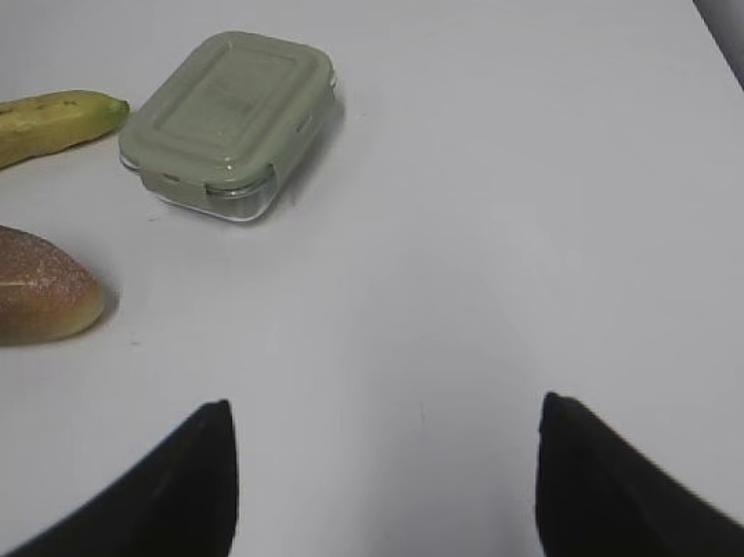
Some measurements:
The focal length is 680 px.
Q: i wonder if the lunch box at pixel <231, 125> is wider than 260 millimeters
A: No
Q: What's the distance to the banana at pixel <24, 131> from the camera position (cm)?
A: Approx. 47.1 centimeters
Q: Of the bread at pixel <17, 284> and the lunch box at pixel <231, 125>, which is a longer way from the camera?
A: The lunch box
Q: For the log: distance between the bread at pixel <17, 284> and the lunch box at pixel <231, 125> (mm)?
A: Approx. 153 millimeters
